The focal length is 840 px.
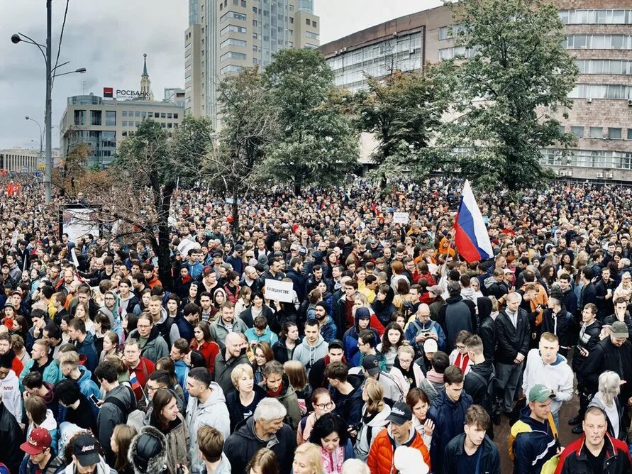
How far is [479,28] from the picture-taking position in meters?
32.2

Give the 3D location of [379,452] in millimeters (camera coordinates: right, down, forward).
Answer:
(400, 1401, 5604)

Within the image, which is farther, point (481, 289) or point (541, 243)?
point (541, 243)

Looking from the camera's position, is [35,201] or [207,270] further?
[35,201]

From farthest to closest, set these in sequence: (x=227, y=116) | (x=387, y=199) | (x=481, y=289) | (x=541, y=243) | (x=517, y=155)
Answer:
1. (x=227, y=116)
2. (x=387, y=199)
3. (x=517, y=155)
4. (x=541, y=243)
5. (x=481, y=289)

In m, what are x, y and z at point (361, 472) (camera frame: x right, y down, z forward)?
(0.21, 1.13, 4.11)

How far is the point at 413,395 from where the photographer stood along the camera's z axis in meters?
5.84

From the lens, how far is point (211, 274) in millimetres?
11437

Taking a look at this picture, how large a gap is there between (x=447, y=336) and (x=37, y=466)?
5.47 metres

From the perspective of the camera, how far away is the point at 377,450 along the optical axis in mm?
5618

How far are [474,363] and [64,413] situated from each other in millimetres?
3378

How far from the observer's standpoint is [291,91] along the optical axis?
146 ft

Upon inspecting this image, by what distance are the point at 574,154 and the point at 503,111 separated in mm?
42334

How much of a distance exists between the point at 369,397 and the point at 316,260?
30.3 ft

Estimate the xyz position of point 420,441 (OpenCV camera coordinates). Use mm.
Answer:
(663, 1329, 5633)

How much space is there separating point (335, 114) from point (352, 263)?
3197 centimetres

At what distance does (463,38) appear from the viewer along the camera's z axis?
33.8m

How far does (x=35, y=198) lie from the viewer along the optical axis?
4440 centimetres

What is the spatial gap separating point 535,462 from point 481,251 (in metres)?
6.28

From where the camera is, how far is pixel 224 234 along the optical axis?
23.2 m

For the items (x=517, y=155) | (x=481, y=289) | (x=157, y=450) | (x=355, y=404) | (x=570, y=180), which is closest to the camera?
(x=157, y=450)

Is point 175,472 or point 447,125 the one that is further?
point 447,125

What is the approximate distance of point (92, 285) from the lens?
14011 mm
